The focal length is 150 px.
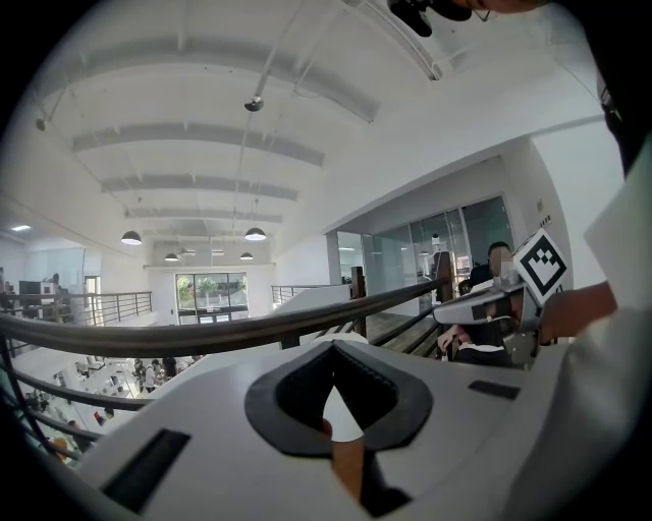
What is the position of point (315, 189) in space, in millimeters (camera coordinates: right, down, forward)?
(-329, -1777, 3606)

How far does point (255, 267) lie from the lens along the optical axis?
582.9cm

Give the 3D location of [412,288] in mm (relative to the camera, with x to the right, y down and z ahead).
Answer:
(532, 177, 897)

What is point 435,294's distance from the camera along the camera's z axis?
1279mm

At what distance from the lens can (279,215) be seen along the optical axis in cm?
553.5

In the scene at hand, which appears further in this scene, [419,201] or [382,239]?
[382,239]

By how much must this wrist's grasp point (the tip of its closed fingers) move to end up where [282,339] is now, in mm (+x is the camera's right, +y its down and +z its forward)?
(-148, 187, 317)

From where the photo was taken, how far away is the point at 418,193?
317.8 cm

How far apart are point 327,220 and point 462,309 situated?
10.346 ft

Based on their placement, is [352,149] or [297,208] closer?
[352,149]

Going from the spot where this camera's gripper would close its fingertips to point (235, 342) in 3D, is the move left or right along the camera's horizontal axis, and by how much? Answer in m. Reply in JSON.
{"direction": "left", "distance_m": 0.258}

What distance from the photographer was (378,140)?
1909mm

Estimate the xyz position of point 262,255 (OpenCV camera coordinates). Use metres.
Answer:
(-2.789, -0.205, 6.155)

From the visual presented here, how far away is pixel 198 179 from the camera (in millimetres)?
3022

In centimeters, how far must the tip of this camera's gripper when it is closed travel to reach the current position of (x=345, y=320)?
49.2

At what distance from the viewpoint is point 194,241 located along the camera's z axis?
16.180ft

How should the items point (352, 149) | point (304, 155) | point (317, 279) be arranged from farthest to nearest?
point (317, 279), point (304, 155), point (352, 149)

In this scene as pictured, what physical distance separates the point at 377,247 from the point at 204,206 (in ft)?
18.895

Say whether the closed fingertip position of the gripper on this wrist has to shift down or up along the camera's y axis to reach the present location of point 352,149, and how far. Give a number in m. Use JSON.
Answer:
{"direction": "up", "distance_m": 2.090}

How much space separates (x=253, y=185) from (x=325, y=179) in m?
2.185

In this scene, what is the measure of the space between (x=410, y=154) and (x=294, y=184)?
131.11 inches

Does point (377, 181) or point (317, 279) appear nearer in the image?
point (377, 181)

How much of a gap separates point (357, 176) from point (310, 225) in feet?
6.032

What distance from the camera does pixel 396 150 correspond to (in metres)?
1.675

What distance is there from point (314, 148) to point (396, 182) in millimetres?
2203

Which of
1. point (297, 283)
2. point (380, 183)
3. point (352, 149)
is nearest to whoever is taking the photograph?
point (380, 183)

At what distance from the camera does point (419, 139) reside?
4.561ft
